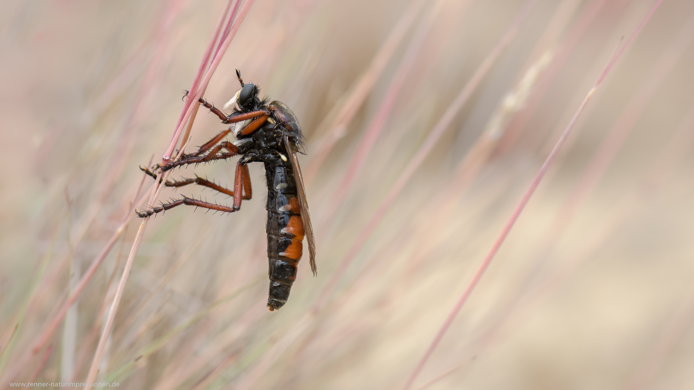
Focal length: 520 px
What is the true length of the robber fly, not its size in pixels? 2.1 centimeters.
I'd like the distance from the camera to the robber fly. 4.8 centimeters.
